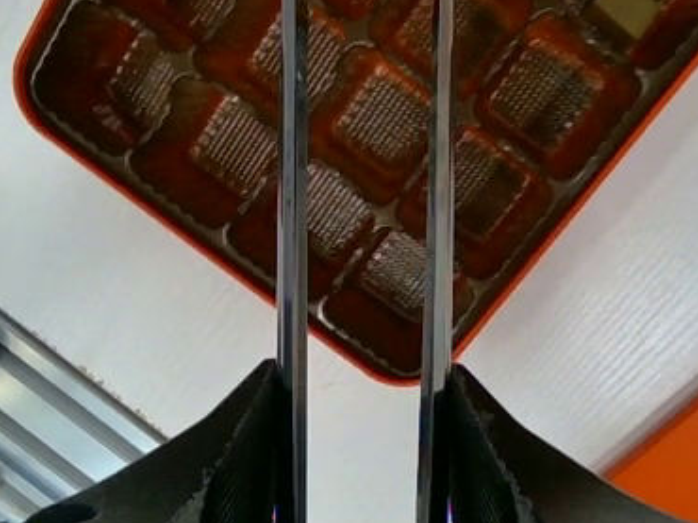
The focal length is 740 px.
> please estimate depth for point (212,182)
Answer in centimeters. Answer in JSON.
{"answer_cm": 28.8}
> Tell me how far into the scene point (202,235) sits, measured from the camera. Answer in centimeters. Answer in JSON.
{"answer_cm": 25.9}
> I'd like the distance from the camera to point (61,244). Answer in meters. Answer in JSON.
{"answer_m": 0.329}
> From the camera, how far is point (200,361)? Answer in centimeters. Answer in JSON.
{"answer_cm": 33.0}
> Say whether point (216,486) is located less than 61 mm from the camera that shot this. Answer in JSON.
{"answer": false}
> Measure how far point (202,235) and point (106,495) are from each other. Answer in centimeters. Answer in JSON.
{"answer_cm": 18.3}
